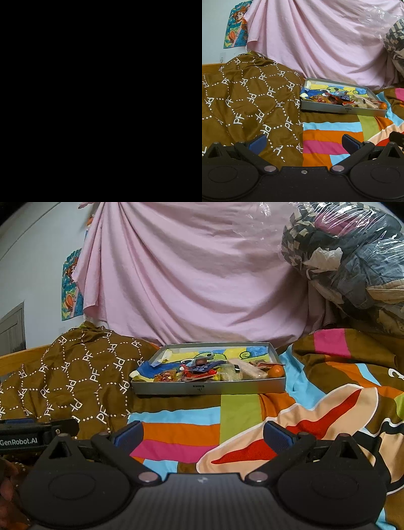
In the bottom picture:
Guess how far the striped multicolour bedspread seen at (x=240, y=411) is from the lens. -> Roughly 34.7 centimetres
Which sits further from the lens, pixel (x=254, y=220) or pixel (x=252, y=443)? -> Pixel (x=254, y=220)
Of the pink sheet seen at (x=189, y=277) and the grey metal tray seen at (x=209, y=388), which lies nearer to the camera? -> The grey metal tray
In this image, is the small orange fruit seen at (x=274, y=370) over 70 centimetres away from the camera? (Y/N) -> N
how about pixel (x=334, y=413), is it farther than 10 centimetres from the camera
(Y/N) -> Y
